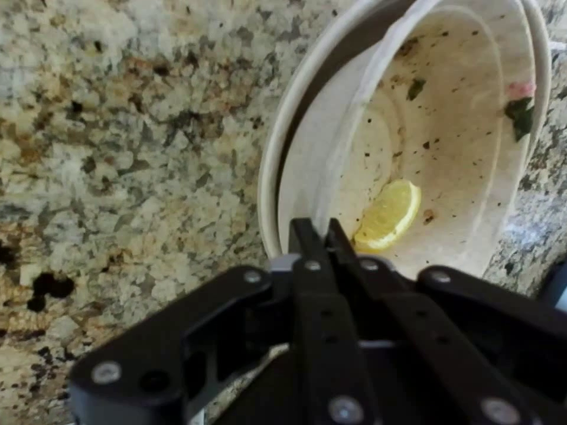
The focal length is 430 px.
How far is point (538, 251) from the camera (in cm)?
47.5
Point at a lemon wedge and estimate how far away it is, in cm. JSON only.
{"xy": [390, 215], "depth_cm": 27.2}
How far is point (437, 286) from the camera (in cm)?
11.8
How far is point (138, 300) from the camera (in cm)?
27.9
